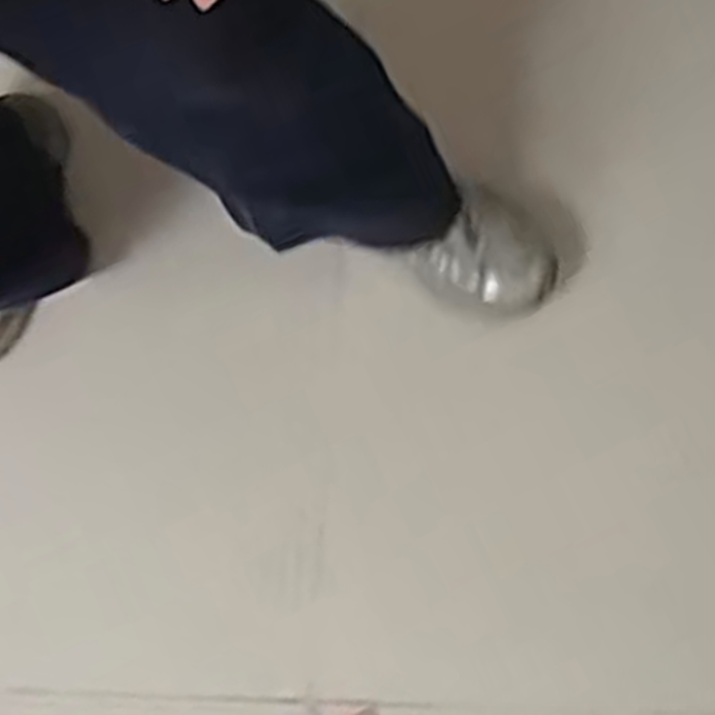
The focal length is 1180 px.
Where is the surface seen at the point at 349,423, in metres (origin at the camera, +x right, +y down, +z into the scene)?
(-0.004, 0.054, 1.052)

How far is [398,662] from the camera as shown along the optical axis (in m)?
1.006

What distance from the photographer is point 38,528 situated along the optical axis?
42.66 inches

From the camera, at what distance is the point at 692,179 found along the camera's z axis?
4.194 ft

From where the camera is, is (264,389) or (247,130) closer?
(247,130)

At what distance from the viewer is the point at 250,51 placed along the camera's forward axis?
0.660 m

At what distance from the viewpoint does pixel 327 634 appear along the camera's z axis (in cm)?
101.3

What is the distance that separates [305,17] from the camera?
707mm

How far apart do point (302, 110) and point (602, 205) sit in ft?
2.175

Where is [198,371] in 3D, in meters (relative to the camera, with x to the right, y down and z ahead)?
(-0.138, 0.008, 1.086)

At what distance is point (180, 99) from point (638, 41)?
0.830 m

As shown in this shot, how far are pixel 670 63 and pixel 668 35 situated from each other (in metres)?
0.036

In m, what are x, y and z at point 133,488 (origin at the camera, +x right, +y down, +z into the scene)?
(-0.191, 0.109, 1.082)

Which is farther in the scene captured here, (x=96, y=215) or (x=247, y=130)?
(x=96, y=215)

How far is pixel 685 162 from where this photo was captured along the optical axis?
1.283 metres

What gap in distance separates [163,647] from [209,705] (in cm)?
6.2

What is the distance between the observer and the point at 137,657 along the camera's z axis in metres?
1.046

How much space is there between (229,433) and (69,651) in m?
0.215

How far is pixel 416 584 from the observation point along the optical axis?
1027 millimetres

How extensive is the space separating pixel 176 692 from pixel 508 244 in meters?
0.454

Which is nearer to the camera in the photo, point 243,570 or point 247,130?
point 247,130
